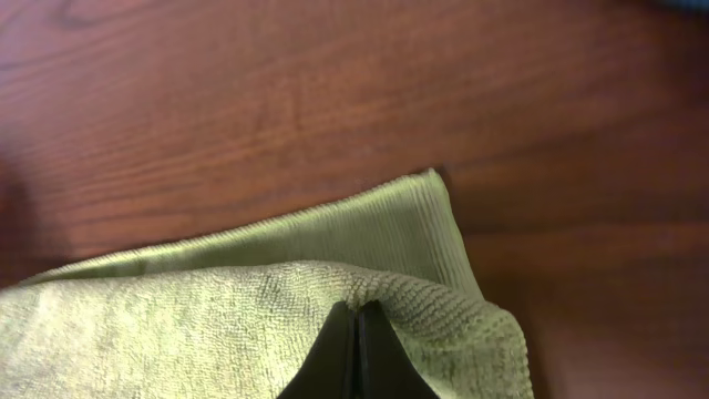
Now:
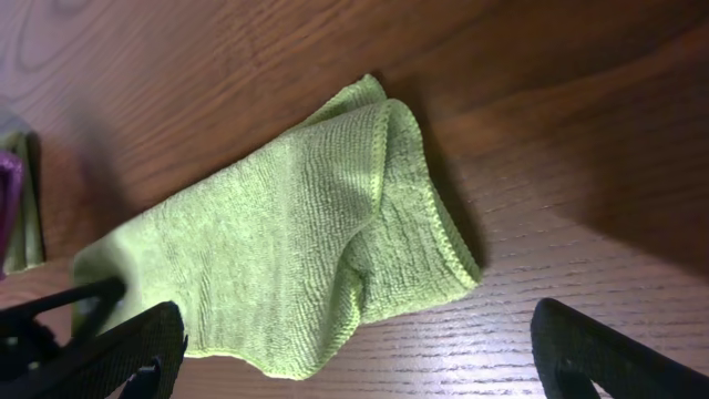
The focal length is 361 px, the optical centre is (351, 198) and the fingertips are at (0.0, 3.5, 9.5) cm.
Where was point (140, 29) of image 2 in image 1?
[159, 61]
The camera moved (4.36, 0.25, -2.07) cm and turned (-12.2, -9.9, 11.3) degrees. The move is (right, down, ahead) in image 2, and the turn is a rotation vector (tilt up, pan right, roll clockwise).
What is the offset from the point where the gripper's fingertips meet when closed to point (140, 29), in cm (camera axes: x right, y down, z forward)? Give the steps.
Same point in image 1: (159, 61)
Lens distortion: small
Without the rotation = (159, 61) rotated by (12.2, 9.9, -11.3) degrees = (189, 17)
Shift in x = 189 - 140 = 49 px
Pixels from centre = 189 - 351 = -162 px
Depth = (focal length * move right - pixels from centre * move ahead) / shift = (361 * 4.36 - (-162) * (-2.07)) / 49 = (1573.96 - 335.34) / 49 = 1238.62 / 49 = 25.3 cm
Right of the camera: about -15.0 cm
Down from the camera: about -12.0 cm
Offset = (right, down, depth) - fingertips = (-15.0, -12.0, 25.3) - (0.0, 3.5, 9.5) = (-15.0, -15.5, 15.8) cm
Between the fingers? no
